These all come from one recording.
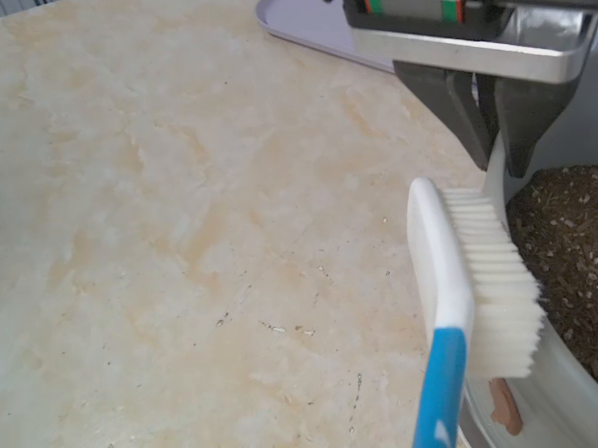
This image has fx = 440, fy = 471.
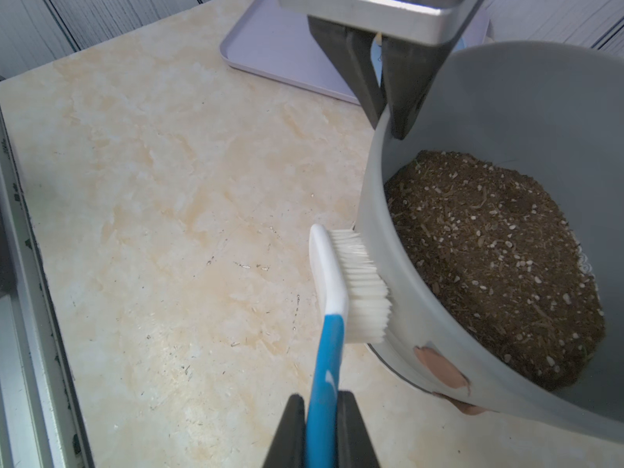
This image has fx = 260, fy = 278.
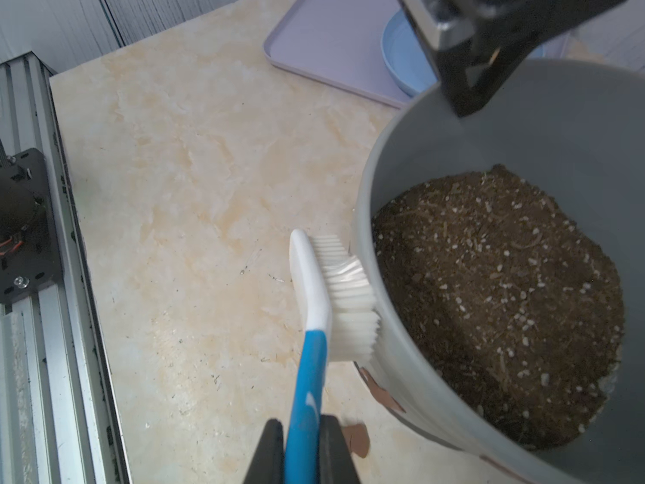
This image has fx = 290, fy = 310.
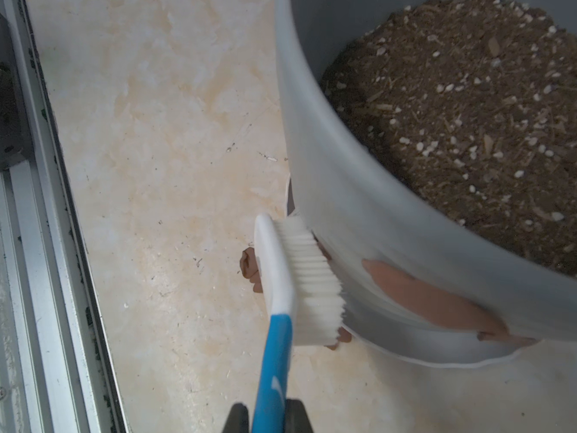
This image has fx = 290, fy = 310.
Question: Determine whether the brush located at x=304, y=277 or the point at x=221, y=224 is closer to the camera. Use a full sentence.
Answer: Of the two, the brush located at x=304, y=277 and the point at x=221, y=224, the one nearest the camera is the brush located at x=304, y=277.

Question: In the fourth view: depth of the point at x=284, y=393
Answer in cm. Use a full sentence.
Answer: The photo places the point at x=284, y=393 at a depth of 7.8 centimeters.

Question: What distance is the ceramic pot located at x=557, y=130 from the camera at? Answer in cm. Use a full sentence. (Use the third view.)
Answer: The camera sees the ceramic pot located at x=557, y=130 at a depth of 20.0 centimeters.

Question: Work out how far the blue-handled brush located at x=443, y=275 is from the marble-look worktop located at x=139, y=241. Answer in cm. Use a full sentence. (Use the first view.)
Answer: Measured in 3D, the distance from the blue-handled brush located at x=443, y=275 to the marble-look worktop located at x=139, y=241 is 31.9 centimeters.

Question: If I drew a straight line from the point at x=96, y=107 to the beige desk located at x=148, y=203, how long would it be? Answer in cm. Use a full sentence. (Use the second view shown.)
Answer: distance from the point at x=96, y=107 to the beige desk located at x=148, y=203 is roughly 19.0 centimeters

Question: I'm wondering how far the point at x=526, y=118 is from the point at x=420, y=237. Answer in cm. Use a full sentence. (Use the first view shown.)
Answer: Between the point at x=420, y=237 and the point at x=526, y=118, the distance is 5.2 centimeters.

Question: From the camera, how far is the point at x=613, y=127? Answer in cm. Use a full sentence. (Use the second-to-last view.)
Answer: In camera coordinates, the point at x=613, y=127 has a depth of 18.6 centimeters.

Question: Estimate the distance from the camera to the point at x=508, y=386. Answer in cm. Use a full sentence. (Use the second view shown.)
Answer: Measured from the camera, the point at x=508, y=386 is 8.1 centimeters away.

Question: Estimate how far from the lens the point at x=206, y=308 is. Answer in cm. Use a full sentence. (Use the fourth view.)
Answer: The distance between the lens and the point at x=206, y=308 is 23.0 centimeters.

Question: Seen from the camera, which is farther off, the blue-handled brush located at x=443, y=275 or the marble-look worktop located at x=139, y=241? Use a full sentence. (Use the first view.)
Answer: For the blue-handled brush located at x=443, y=275 versus the marble-look worktop located at x=139, y=241, the deeper object is the marble-look worktop.

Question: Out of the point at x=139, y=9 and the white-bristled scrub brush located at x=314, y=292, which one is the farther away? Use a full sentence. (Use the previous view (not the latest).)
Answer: Comparing the white-bristled scrub brush located at x=314, y=292 and the point at x=139, y=9, the more distant object is the point at x=139, y=9.

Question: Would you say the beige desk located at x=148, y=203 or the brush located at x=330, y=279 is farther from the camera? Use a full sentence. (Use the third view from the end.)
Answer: Between the beige desk located at x=148, y=203 and the brush located at x=330, y=279, the more distant from the lens is the beige desk.

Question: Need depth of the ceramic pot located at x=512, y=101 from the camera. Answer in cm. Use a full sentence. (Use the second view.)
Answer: From where the picture was taken, the ceramic pot located at x=512, y=101 is about 17.8 centimeters away.

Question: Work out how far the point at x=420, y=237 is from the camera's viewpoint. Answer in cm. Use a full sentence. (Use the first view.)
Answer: The camera is separated from the point at x=420, y=237 by 12.3 centimeters.

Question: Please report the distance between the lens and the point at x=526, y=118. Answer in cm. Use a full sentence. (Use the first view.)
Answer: The distance from the camera to the point at x=526, y=118 comes out to 12.7 centimeters.

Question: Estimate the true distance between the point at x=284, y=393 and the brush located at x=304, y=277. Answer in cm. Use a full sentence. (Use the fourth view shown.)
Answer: From the point at x=284, y=393 to the brush located at x=304, y=277 it is 4.5 centimeters.

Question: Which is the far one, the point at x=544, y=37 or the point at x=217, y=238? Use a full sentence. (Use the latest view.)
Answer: Given the point at x=544, y=37 and the point at x=217, y=238, the farther one from the lens is the point at x=217, y=238.

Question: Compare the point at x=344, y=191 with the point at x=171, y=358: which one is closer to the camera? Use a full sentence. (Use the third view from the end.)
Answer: Between the point at x=344, y=191 and the point at x=171, y=358, the lens is nearest to the point at x=171, y=358.

